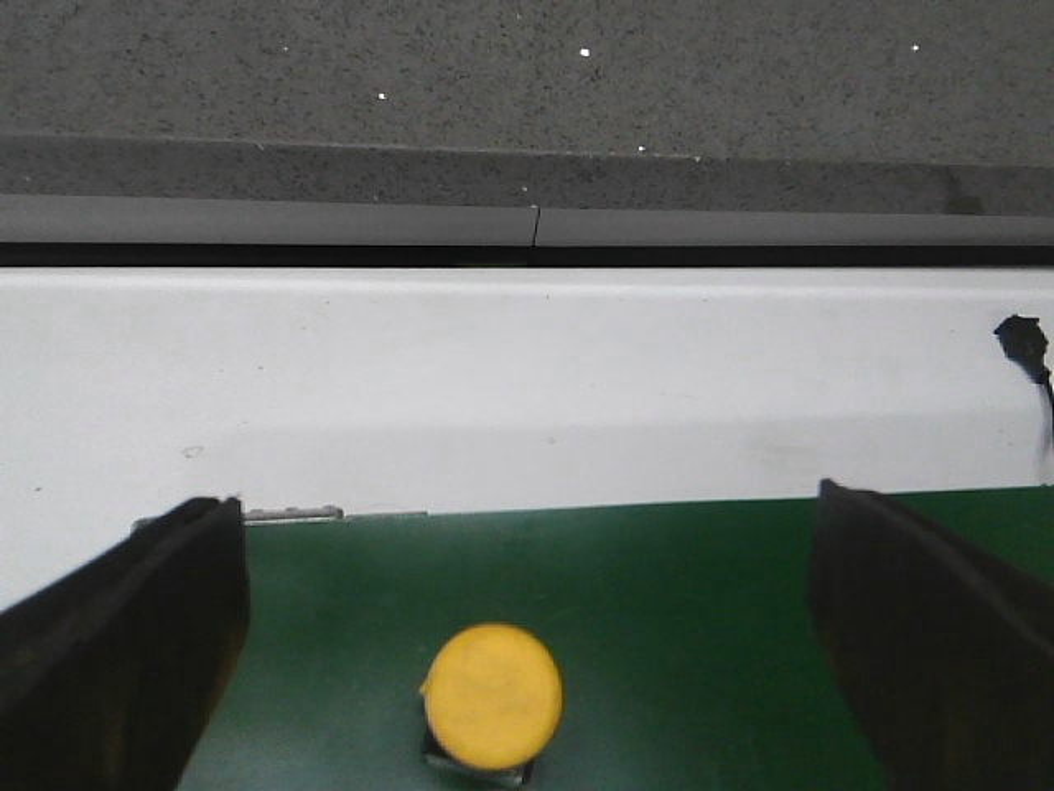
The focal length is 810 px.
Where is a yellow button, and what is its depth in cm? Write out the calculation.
Pixel: (491, 691)
Edge pixels: (443, 747), (543, 647)
Size in pixels = sqrt((543 - 443)**2 + (747 - 647)**2) = 141 px
Real size ~ 3.7 cm
Distance = focal length * real size / size in pixels = 810 * 3.7 / 141 = 21.3 cm
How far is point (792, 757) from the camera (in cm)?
29.3
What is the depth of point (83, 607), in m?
0.080
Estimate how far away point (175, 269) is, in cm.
46.1
